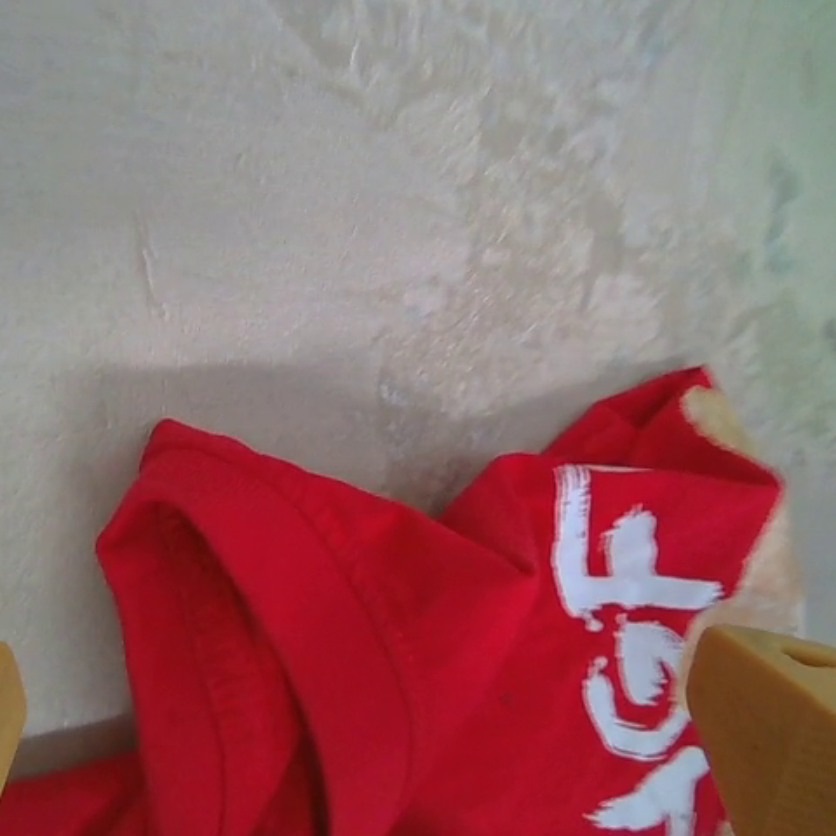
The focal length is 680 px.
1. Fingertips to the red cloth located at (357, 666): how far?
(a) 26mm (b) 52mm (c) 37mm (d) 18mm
b
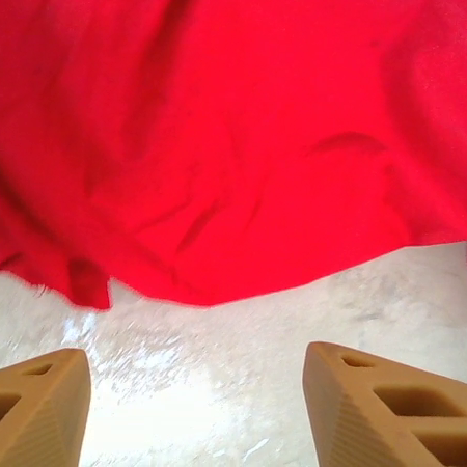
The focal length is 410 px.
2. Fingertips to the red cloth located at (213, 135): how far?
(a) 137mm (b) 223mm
a
